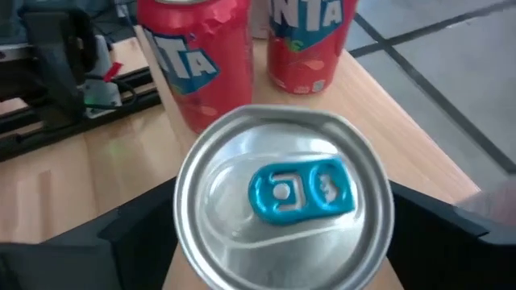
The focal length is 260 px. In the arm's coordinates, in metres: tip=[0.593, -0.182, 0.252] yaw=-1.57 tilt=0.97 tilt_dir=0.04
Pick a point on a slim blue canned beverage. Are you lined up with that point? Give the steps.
Slim blue canned beverage: at (284, 208)
Where the gripper would land if lowered vertically: (280, 187)
Gap right in the picture ≈ -0.002 m
Gap up in the picture ≈ -0.023 m
Picture right, in the arm's axes = (cos(yaw), sin(yaw)) = (cos(-1.57), sin(-1.57)) = (0.001, -1.000)
Picture up, in the arm's axes = (-sin(yaw), cos(yaw)) = (1.000, 0.001)
Move = gap right × picture right + gap up × picture up = -0.002 × (0.001, -1.000) + (-0.023) × (1.000, 0.001) = (-0.023, 0.002) m
Goal = tip + move = (0.593, -0.182) + (-0.023, 0.002) = (0.570, -0.180) m
Distance to move = √((-0.023)² + 0.002²) = 0.023 m
Lined up (within 0.02 m)? 0.023 ≥ 0.02, so no
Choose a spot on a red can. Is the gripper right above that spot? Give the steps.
Red can: at (309, 22)
Where the gripper would land if lowered vertically: (280, 187)
Gap right in the picture ≈ 0.025 m
Gap up in the picture ≈ 0.118 m
Picture right, in the arm's axes = (cos(yaw), sin(yaw)) = (cos(-1.57), sin(-1.57)) = (0.001, -1.000)
Picture up, in the arm's axes = (-sin(yaw), cos(yaw)) = (1.000, 0.001)
Move = gap right × picture right + gap up × picture up = 0.025 × (0.001, -1.000) + 0.118 × (1.000, 0.001) = (0.118, -0.025) m
Goal = tip + move = (0.593, -0.182) + (0.118, -0.025) = (0.711, -0.207) m
Distance to move = √(0.118² + (-0.025)²) = 0.121 m
Lined up (within 0.02 m)? 0.121 ≥ 0.02, so no
